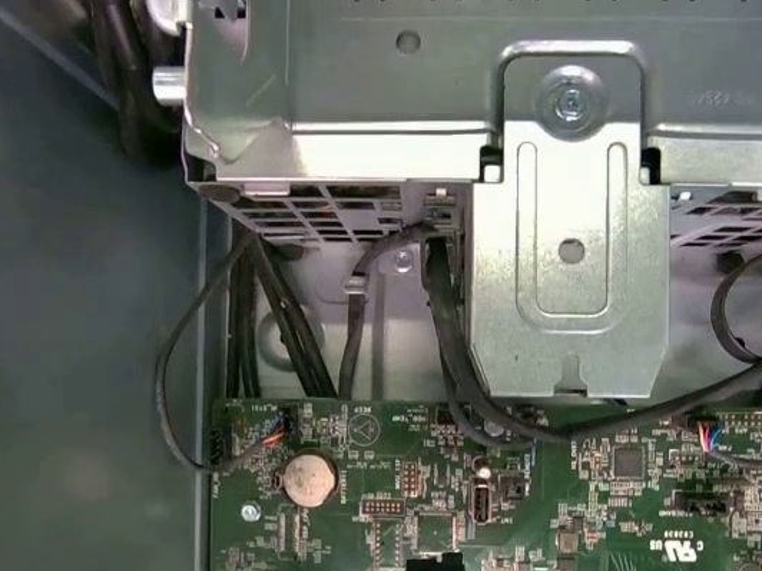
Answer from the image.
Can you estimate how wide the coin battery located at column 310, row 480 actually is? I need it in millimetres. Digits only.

21

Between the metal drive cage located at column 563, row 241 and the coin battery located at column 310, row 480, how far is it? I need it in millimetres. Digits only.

132

